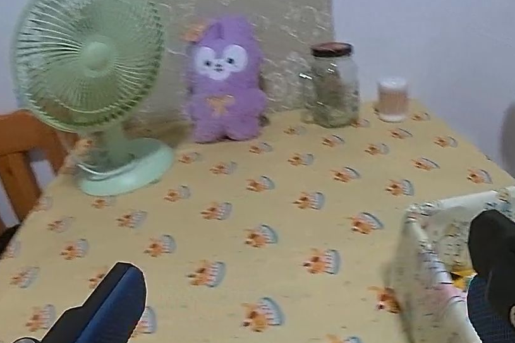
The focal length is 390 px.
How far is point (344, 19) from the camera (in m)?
0.730
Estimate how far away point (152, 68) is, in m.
0.499
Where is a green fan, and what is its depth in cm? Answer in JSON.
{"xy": [86, 45], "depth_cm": 40.6}
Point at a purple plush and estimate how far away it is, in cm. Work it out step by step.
Location: (227, 103)
Opposite edges: (188, 81), (258, 76)
Size in the image = √((258 - 188)² + (81 - 76)²) = 70 px
Real size ≈ 12.4 cm
Distance from the camera = focal length · real size / size in the image = 390 · 12.4 / 70 = 69.1 cm
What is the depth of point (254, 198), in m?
0.501
